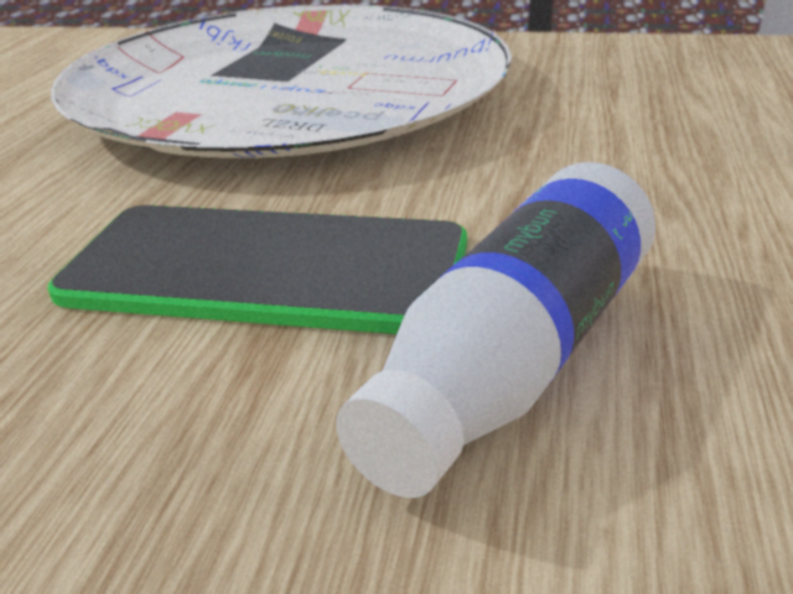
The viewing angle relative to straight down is 57°.
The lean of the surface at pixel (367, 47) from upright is 88°.
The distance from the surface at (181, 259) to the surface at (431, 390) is 15 cm.
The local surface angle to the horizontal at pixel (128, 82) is 21°.
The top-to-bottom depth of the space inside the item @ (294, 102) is 2 cm.
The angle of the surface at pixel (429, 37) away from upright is 63°.
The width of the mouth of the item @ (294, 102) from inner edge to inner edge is 26 cm.
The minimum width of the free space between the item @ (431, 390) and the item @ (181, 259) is 1 cm.
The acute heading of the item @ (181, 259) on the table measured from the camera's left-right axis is 11°.
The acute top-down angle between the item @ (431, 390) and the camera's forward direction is 35°.
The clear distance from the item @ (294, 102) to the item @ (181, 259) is 3 cm.
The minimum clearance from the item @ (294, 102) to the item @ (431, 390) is 10 cm.
